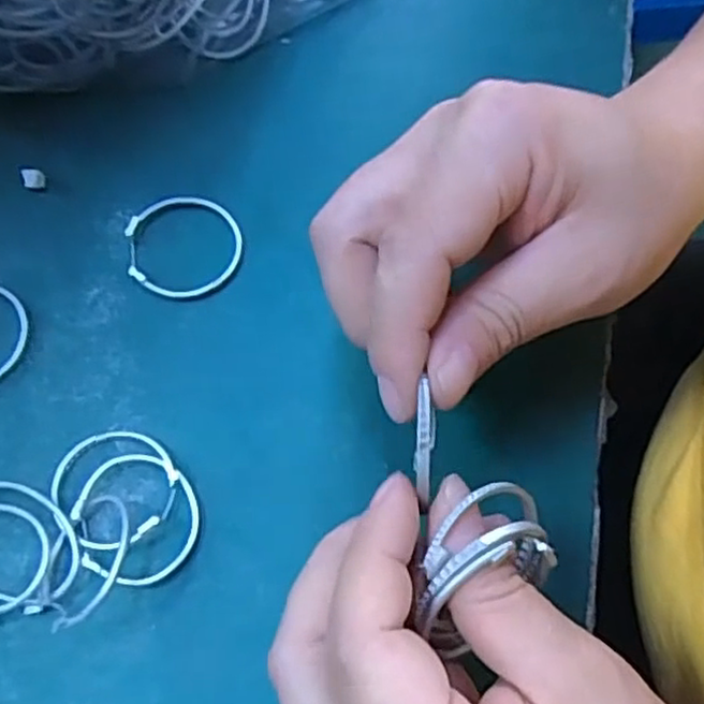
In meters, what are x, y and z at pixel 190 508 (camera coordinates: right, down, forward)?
(-0.052, 0.050, 0.235)

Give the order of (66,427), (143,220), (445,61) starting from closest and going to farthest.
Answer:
(66,427) < (143,220) < (445,61)

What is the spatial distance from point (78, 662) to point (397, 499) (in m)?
0.12

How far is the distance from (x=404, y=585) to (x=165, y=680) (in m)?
0.10

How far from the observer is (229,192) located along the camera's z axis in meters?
0.28

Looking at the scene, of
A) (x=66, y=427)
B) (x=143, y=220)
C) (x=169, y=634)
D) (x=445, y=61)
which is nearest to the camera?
(x=169, y=634)

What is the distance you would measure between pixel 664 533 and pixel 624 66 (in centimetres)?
17.9

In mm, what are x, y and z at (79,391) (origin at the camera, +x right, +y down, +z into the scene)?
(-93, 14, 251)

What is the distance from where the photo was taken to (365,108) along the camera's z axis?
0.971ft

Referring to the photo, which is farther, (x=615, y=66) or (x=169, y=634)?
(x=615, y=66)

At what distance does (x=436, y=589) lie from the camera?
0.546 feet

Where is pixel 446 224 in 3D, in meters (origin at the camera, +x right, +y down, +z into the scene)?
(0.022, -0.029, 0.174)

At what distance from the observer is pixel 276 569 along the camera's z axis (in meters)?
0.23

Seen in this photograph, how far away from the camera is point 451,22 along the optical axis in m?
0.31

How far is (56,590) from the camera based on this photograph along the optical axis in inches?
8.79

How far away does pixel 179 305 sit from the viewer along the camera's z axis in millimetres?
261

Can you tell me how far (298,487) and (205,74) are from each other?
6.58 inches

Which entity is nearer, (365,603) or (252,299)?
(365,603)

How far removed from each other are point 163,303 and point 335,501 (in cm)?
9.3

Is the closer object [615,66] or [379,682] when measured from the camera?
[379,682]

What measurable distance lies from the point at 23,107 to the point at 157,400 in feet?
0.42

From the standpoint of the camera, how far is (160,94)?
0.29 meters

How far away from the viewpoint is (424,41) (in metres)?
0.30
